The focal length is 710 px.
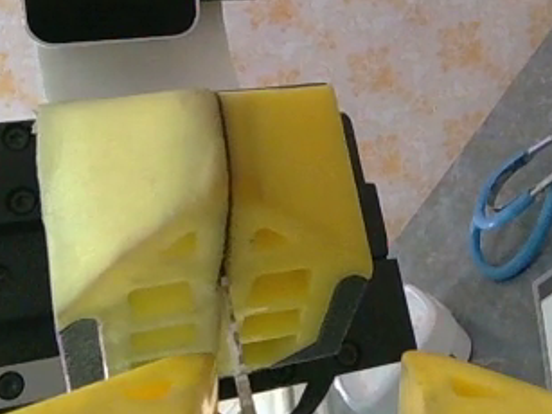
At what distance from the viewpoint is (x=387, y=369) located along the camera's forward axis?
46.7 centimetres

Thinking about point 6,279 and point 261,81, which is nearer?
point 6,279

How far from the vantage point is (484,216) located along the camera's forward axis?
0.491 m

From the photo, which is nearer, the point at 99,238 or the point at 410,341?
the point at 99,238

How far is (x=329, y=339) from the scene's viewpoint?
0.423 ft

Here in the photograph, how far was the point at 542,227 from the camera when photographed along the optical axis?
451 millimetres

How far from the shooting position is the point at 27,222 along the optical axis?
0.525 feet

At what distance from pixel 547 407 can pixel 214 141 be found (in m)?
0.050

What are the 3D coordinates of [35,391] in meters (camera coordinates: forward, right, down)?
(0.161, -0.052, 0.040)

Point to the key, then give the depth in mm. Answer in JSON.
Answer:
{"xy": [241, 364], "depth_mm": 130}

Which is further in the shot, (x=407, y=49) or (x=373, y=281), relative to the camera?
(x=407, y=49)

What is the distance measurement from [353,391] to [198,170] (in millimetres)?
419

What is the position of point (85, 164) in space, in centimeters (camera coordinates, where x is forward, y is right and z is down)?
(9.9, -2.7, -0.6)

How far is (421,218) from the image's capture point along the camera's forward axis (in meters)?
0.646

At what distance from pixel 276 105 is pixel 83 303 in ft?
0.125

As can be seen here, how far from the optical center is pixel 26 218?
16.0 centimetres

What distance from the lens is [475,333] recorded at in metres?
0.481

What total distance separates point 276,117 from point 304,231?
16 millimetres
